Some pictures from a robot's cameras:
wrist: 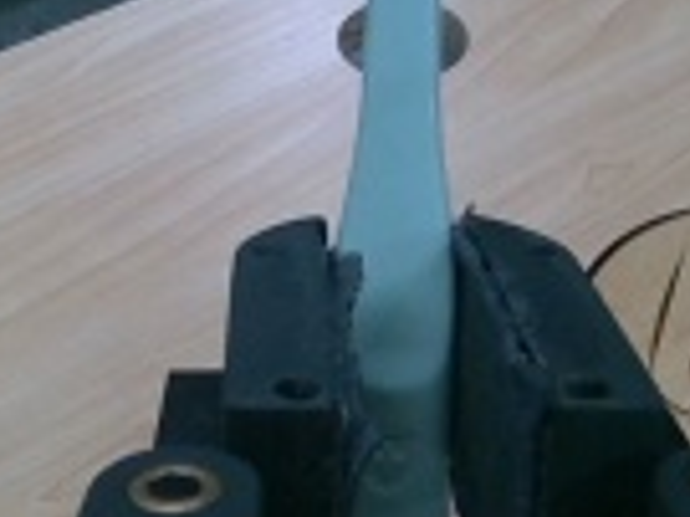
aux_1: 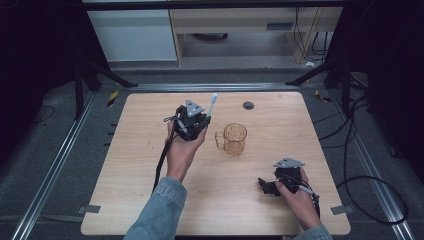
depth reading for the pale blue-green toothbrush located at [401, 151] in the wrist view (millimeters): 95
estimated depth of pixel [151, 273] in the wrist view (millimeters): 351
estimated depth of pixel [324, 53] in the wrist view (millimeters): 423
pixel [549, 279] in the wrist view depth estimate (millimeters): 94
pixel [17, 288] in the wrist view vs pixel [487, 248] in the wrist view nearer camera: pixel [487, 248] in the wrist view
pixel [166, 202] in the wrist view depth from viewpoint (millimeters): 372
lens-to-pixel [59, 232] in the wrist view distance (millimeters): 363
